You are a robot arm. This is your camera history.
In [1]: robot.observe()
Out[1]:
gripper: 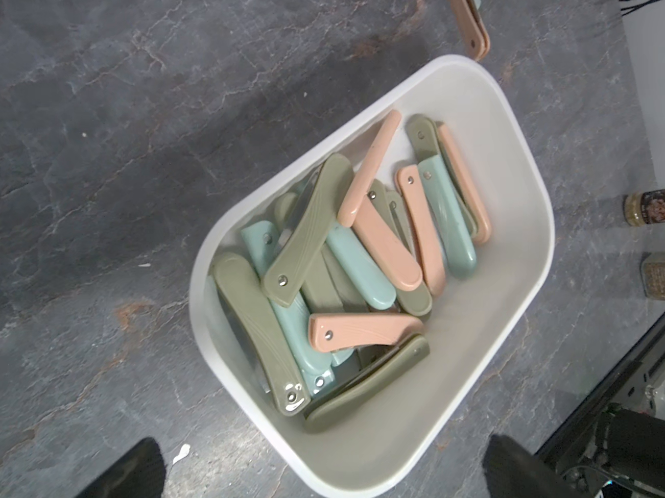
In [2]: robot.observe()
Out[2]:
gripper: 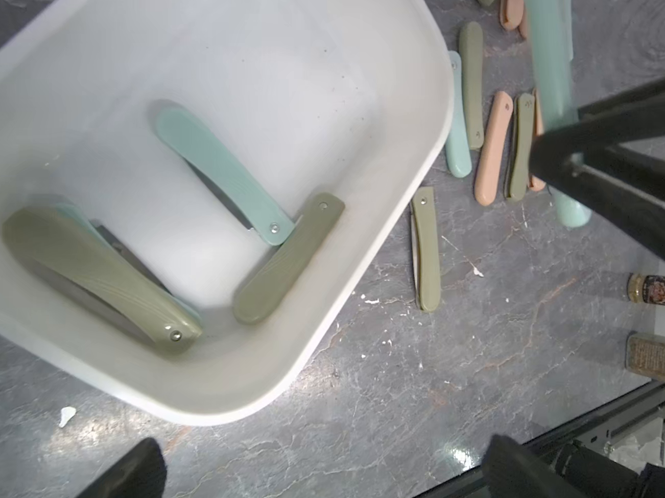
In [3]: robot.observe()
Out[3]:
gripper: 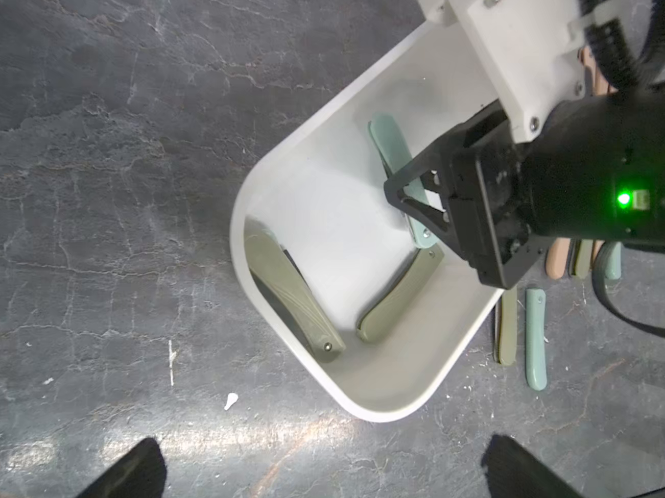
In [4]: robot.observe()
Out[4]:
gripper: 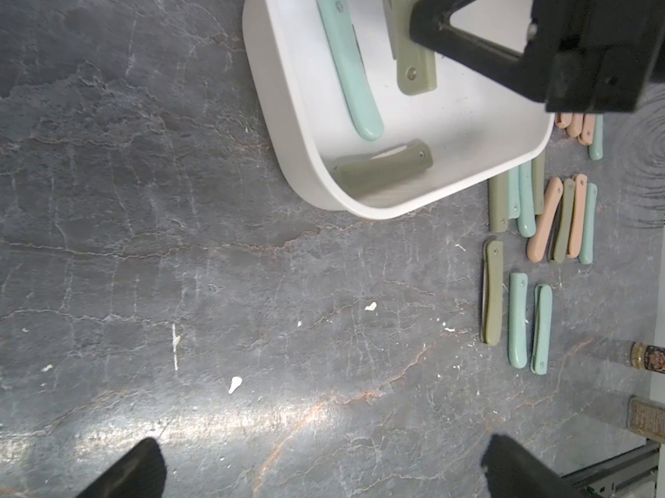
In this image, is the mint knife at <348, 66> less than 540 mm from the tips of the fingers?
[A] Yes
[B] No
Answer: A
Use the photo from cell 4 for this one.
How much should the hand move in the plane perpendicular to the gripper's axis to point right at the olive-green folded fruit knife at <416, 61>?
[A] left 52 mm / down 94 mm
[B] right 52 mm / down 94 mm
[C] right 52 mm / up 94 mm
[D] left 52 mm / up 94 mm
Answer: C
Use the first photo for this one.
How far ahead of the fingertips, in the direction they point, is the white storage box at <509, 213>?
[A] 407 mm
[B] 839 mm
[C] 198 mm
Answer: C
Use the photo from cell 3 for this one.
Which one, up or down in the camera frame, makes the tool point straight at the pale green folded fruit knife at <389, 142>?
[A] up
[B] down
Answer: A
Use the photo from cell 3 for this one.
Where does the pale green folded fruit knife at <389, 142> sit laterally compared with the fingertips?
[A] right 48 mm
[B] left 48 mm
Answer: A
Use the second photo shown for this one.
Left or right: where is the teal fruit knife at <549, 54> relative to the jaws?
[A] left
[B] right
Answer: B
